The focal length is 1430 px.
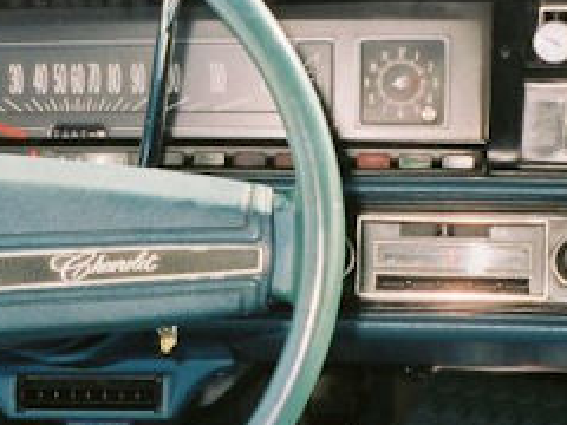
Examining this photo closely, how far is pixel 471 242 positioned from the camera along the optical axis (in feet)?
5.96

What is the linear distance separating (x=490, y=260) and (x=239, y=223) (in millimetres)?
634

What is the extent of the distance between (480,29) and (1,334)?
767mm

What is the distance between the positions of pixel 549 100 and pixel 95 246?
739 millimetres

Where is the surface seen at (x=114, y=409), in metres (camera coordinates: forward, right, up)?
(1.87, -0.22, -0.26)

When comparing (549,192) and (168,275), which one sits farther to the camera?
(549,192)

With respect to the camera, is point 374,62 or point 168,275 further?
point 374,62

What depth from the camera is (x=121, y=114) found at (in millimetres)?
1837

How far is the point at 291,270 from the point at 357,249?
22.6 inches

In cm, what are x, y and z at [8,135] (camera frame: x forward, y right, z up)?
(186, -36, 10)

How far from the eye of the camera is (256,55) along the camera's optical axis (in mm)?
1193

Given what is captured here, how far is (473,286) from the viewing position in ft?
5.96

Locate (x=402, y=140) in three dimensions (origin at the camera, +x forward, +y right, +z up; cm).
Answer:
(182, 15, 9)

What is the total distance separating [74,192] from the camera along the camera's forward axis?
128cm

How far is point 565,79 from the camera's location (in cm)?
179

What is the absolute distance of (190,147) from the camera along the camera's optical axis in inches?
72.3

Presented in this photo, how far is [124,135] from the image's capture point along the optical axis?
1840mm

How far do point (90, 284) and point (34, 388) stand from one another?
2.05 feet

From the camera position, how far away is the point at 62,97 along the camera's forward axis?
1.84 meters

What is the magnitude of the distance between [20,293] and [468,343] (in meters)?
0.75
